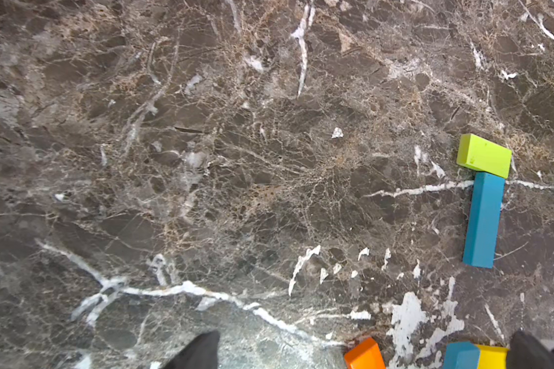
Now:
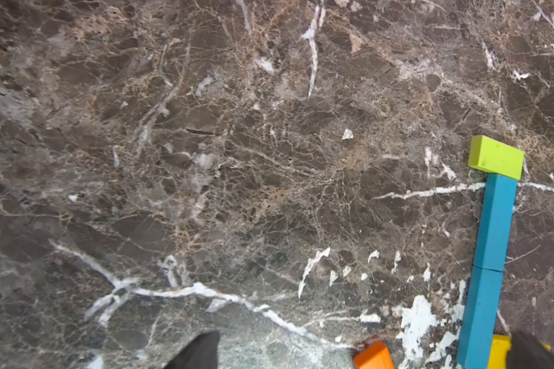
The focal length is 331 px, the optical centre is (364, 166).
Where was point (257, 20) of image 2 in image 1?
[246, 19]
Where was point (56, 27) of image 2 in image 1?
[42, 25]
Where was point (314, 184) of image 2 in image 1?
[304, 182]
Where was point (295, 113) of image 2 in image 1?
[284, 112]
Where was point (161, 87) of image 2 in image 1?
[149, 86]
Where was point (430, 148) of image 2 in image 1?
[419, 147]
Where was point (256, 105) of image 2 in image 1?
[245, 103]
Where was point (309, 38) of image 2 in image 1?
[298, 37]
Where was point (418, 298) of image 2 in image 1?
[408, 295]
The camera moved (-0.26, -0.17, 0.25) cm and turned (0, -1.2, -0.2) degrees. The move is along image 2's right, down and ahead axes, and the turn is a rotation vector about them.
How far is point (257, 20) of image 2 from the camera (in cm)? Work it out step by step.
In image 1: (246, 19)
Lens distortion: small, but non-square pixels can throw off triangulation
Estimated depth ≈ 25.2 cm
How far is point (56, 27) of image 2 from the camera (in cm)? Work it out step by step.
In image 1: (42, 25)
Lens distortion: small, but non-square pixels can throw off triangulation
Estimated depth ≈ 20.3 cm
